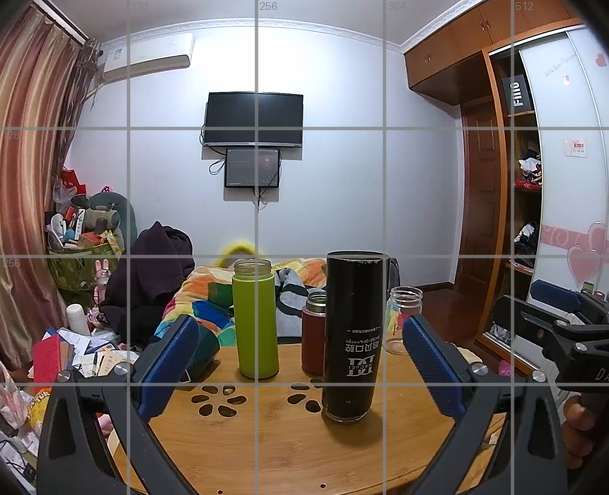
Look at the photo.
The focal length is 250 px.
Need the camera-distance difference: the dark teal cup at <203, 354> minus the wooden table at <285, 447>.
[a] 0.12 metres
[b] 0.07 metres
[a]

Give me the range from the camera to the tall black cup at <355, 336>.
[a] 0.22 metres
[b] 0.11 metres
[a]

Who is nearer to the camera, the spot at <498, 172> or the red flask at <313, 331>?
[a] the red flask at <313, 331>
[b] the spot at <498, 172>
[a]

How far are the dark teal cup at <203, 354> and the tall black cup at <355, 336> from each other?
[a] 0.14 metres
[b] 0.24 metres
[b]

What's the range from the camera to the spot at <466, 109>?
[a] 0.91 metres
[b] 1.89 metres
[b]

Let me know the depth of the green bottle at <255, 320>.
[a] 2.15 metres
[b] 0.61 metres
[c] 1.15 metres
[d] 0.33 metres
[d]

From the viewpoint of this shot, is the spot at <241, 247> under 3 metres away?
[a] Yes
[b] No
[a]

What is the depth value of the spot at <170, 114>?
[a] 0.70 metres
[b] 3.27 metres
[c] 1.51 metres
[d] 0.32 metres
[c]

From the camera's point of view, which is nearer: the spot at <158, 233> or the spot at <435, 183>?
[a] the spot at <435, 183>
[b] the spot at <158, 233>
[b]

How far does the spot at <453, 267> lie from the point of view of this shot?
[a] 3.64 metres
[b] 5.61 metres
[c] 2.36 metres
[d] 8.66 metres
[c]

